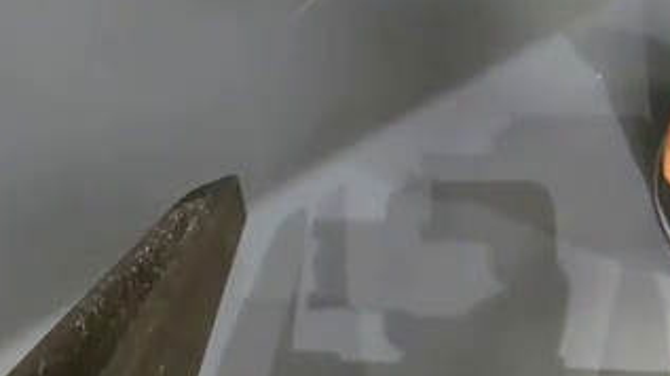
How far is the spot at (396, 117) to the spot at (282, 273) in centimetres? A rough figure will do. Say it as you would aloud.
Six centimetres.

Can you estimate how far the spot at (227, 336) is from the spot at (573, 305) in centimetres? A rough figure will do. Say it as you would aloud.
Nine centimetres.

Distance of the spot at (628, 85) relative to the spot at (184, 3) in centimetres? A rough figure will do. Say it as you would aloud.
Fifteen centimetres.

